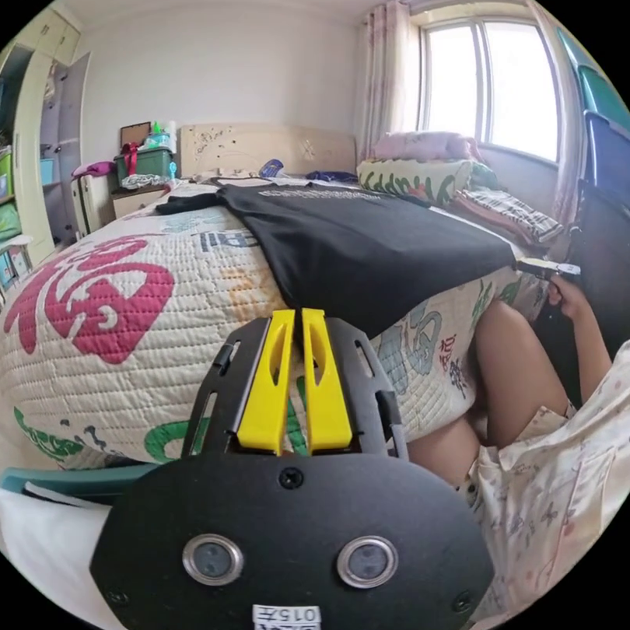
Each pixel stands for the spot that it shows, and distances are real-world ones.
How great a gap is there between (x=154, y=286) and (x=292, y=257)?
149mm

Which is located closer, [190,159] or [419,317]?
[419,317]

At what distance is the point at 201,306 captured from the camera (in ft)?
0.604

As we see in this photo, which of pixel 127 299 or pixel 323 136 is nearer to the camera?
pixel 127 299

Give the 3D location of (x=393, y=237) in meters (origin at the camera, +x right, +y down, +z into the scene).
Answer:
(0.112, -0.107, 0.286)

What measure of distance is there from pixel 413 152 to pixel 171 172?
2186mm

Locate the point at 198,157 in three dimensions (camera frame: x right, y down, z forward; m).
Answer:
(-1.276, -1.765, 1.843)

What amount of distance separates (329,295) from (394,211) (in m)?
0.402

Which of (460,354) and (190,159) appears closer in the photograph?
(460,354)

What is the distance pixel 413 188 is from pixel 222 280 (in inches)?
56.27

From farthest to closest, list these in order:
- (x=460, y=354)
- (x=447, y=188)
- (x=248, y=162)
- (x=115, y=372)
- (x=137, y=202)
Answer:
(x=248, y=162)
(x=137, y=202)
(x=447, y=188)
(x=460, y=354)
(x=115, y=372)

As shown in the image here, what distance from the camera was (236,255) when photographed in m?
0.236

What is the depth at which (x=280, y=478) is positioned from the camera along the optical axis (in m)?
0.047

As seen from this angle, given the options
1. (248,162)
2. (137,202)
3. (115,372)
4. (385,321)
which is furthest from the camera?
(248,162)

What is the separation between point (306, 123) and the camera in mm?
2022

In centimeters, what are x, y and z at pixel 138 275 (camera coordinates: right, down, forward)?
(-17.2, -3.7, 16.8)

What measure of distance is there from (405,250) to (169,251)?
0.279 m

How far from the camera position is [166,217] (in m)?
0.403

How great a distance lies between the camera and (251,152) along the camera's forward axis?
201.4cm

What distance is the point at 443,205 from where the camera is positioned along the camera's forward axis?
1.053 m

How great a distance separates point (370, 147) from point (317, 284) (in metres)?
2.620

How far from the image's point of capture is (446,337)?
1.085 ft

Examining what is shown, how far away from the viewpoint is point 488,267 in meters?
0.326
